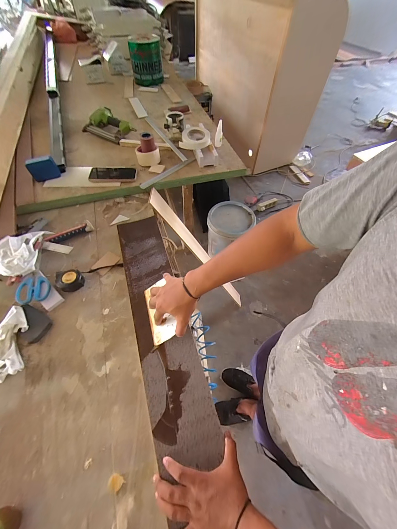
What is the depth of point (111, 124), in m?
0.94
